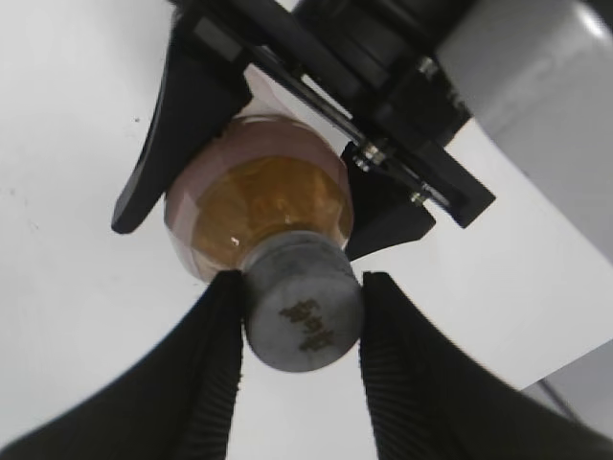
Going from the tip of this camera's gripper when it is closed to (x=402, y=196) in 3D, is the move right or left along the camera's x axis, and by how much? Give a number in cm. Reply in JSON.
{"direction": "right", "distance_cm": 3.5}

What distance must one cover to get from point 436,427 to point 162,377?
42mm

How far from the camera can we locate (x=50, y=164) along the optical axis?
28.5 centimetres

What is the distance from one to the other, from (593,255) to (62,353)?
45.8cm

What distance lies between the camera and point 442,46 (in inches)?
3.27

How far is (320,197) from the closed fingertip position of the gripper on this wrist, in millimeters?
34

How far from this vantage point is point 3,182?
28.2 centimetres

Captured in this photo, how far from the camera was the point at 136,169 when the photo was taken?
14.9cm

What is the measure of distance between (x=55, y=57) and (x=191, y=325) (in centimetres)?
23.3

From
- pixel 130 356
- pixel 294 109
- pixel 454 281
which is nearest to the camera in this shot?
pixel 294 109

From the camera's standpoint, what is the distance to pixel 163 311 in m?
0.348

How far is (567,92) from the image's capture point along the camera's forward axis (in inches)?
2.78

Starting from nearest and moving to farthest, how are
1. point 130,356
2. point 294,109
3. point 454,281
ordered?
point 294,109 < point 130,356 < point 454,281

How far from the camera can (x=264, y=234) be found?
0.125 m

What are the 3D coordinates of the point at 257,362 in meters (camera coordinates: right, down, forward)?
(-0.043, 0.126, 0.392)

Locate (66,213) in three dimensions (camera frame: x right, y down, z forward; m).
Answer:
(-0.153, 0.001, 0.299)

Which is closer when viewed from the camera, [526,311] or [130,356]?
[130,356]

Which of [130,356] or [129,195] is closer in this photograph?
[129,195]

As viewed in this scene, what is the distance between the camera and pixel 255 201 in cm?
13.0

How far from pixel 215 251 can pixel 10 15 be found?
0.684 ft

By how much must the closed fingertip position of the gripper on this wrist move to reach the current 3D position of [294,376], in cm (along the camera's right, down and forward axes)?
(-1.1, 11.7, 28.8)

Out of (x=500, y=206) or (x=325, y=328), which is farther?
(x=500, y=206)

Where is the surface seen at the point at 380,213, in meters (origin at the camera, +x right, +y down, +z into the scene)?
(0.026, 0.001, 0.168)

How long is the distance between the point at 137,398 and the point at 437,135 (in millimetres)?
96

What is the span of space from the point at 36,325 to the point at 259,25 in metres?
0.295

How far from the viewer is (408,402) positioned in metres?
0.078

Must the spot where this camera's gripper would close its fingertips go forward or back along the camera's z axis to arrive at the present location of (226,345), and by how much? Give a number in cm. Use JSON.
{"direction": "back", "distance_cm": 2.4}
